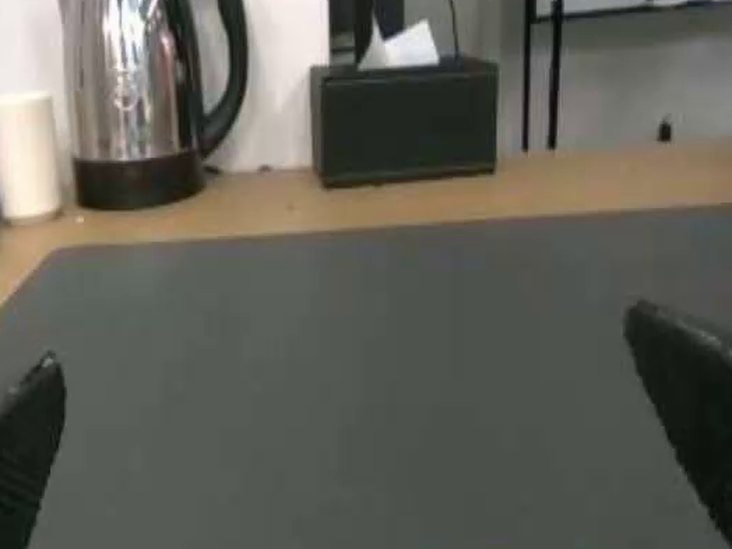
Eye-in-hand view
Input: Estimate the physical length of the black tissue box at (390, 125) from the picture. Answer in inches.
Output: ~7.9 in
